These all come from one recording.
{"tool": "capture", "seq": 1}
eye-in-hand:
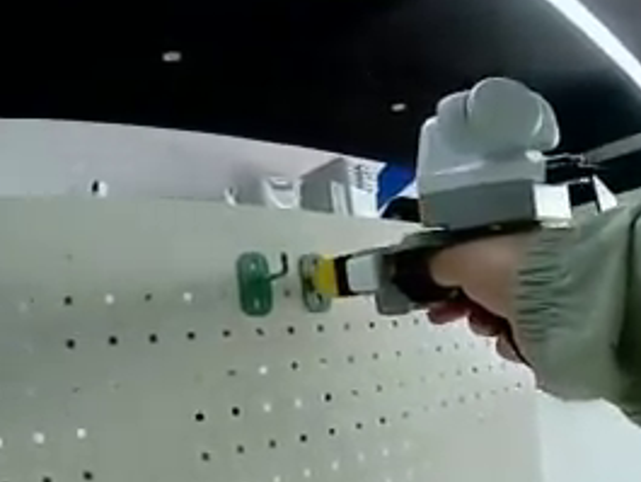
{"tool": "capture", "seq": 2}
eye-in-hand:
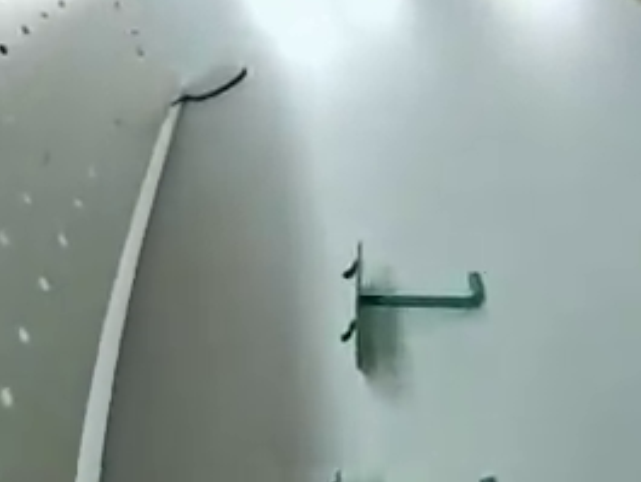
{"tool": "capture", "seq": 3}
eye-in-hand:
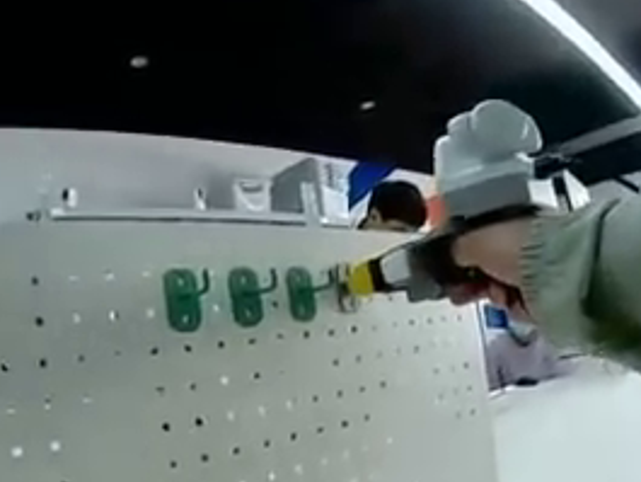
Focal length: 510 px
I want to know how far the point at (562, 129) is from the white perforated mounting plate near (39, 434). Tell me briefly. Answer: Approximately 5.07 m.
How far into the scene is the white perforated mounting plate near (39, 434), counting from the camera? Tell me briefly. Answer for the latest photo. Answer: Looks like 0.26 m.
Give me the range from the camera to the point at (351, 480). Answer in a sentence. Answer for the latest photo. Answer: That's 0.39 m.
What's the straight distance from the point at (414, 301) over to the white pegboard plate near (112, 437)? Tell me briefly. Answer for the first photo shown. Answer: Best guess: 0.19 m.
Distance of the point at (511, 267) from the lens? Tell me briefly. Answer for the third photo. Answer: 0.30 m from the camera.
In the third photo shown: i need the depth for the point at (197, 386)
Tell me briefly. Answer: Maybe 0.33 m.
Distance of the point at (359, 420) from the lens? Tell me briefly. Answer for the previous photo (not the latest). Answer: Roughly 0.15 m from the viewpoint.
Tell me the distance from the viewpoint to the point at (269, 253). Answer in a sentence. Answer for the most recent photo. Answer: It's 0.40 m away.
